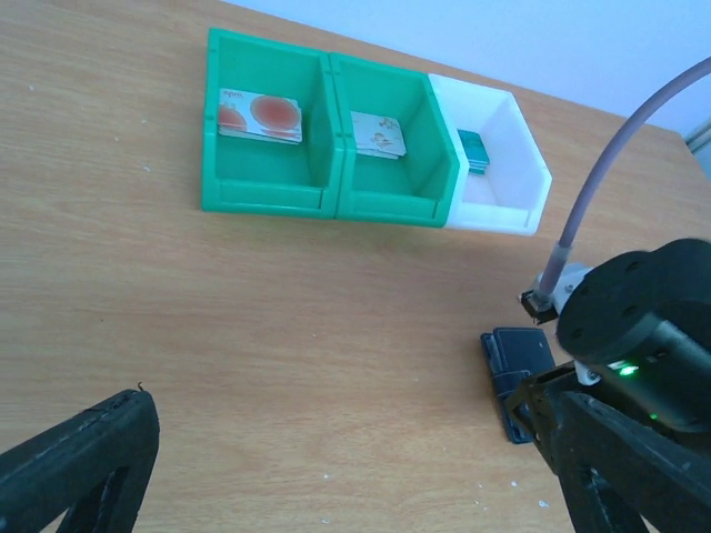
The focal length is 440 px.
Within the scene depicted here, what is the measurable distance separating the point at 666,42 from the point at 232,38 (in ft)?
2.20

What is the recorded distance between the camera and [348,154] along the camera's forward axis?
0.39m

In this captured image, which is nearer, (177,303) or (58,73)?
(177,303)

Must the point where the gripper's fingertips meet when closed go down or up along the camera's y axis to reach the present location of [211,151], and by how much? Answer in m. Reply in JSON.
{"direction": "up", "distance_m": 0.126}

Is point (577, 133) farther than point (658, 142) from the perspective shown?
No

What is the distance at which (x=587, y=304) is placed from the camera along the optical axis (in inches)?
7.85

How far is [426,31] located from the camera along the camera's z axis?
640 mm

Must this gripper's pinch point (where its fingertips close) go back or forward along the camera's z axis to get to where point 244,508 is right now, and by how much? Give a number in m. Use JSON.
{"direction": "forward", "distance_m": 0.200}

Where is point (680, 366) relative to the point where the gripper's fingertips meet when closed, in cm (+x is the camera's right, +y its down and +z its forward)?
(12.5, 0.6, 6.9)

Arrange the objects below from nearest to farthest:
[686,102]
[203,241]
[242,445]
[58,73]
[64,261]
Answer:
[242,445]
[64,261]
[203,241]
[58,73]
[686,102]

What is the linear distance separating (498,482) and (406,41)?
1.954 feet

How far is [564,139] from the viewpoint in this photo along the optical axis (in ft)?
2.24

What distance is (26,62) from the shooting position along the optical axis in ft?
1.38

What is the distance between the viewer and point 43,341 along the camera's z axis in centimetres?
30.5

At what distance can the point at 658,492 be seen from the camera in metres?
0.06

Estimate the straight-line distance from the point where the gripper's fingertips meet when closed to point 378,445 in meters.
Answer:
0.28

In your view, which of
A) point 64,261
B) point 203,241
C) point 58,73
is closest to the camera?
point 64,261

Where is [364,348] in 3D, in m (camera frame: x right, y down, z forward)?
(0.012, 0.075, 0.386)

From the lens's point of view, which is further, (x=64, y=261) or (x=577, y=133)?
(x=577, y=133)

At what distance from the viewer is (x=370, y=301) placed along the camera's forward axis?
41.2 cm

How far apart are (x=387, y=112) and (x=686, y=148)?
0.66 meters

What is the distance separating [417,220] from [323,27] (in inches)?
14.46

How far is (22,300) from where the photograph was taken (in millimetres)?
314

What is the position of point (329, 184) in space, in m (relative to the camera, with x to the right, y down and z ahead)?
(-0.020, -0.071, 0.397)

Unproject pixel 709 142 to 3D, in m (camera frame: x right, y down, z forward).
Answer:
(0.683, -0.231, 0.823)

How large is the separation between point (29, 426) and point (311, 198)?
10.48 inches

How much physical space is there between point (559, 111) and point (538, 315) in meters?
0.56
